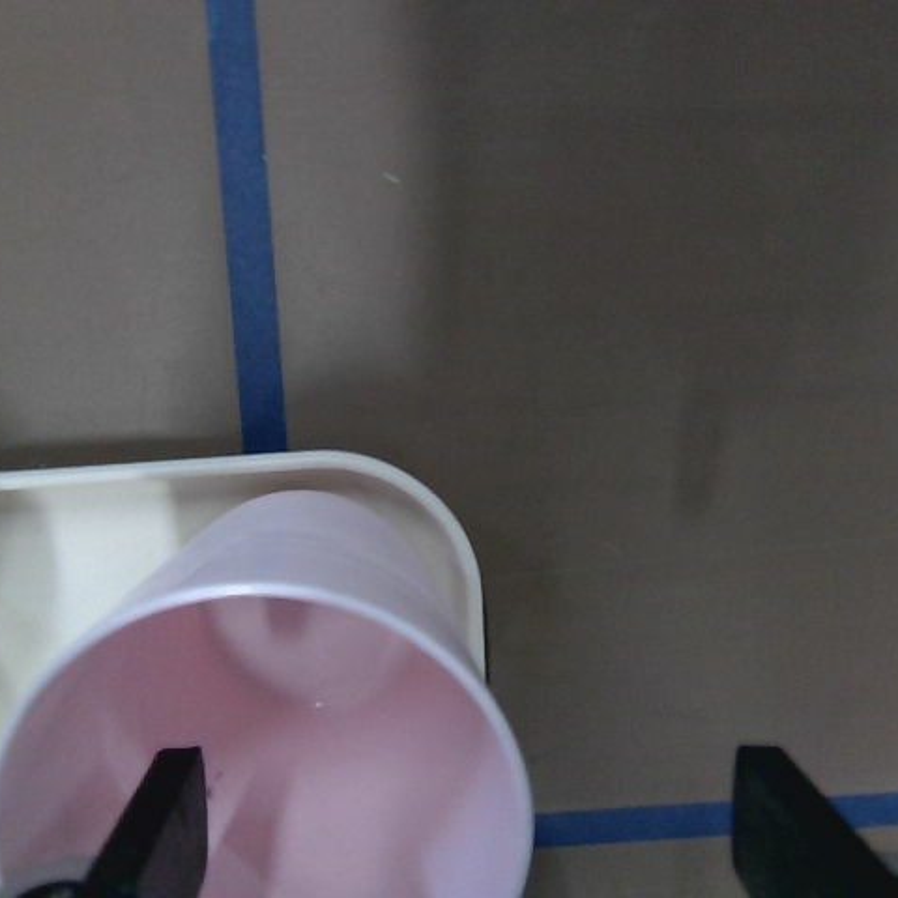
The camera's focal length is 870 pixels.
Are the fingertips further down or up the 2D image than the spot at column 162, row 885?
Up
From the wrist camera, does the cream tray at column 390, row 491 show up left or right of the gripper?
left
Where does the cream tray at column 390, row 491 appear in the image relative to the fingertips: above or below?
Above
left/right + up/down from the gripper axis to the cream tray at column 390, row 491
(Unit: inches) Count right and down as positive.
-0.7, -1.8
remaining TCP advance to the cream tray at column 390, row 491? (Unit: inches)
1.5
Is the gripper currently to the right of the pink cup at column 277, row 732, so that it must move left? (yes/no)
Yes
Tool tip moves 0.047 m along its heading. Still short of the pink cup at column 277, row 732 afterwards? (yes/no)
No
